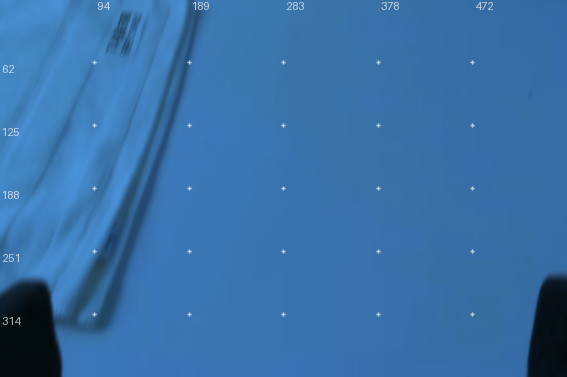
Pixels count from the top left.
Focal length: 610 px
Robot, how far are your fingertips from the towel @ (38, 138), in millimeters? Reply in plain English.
I estimate 402 mm.

